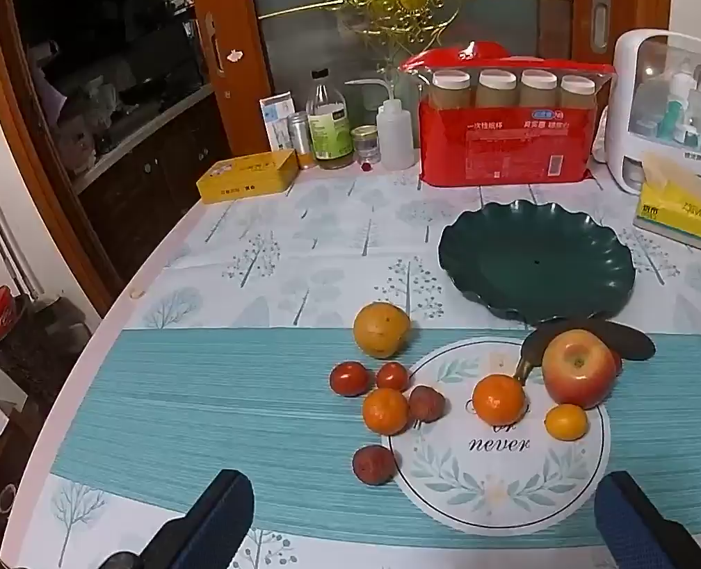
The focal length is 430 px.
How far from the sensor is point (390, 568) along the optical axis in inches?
10.28

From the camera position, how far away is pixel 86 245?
48.32 inches

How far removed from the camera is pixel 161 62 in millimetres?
2044

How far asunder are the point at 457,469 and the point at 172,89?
2.257 m

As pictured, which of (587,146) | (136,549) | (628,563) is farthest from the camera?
(587,146)

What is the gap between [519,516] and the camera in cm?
27.0

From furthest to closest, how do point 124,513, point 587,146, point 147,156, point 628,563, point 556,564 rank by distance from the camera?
point 147,156, point 587,146, point 124,513, point 556,564, point 628,563

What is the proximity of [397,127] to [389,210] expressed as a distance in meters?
0.179

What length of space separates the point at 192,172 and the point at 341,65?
1.369 meters

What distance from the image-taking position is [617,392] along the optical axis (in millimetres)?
334

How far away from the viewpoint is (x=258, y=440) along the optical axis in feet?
1.221

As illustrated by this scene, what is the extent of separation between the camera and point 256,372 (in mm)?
440

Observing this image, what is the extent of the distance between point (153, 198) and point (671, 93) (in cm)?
176.7

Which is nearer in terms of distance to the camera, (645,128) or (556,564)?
(556,564)

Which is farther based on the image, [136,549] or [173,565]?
[136,549]

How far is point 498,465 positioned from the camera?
30.9cm

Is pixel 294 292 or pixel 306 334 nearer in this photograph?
pixel 306 334

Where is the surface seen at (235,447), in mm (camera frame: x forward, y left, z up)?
(370, 112, -147)

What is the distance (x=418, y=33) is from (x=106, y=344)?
74.1cm

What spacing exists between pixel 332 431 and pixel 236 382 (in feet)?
0.420

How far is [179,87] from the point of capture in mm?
1981

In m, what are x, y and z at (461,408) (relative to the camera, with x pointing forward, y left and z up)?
(0.359, -0.098, -0.109)

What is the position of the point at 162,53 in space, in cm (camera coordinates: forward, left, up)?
(202.0, 110.5, 134.2)
